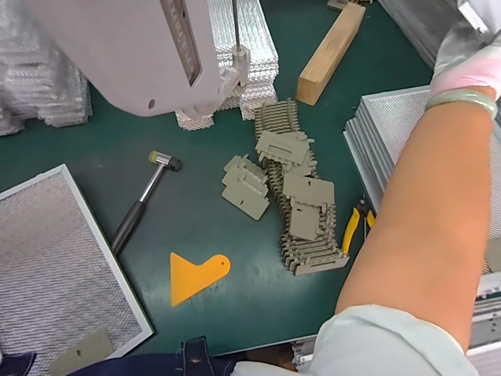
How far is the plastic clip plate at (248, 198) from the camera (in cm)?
48.4
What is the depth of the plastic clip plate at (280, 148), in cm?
45.7
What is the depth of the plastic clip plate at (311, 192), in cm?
42.8
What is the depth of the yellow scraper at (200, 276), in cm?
43.8
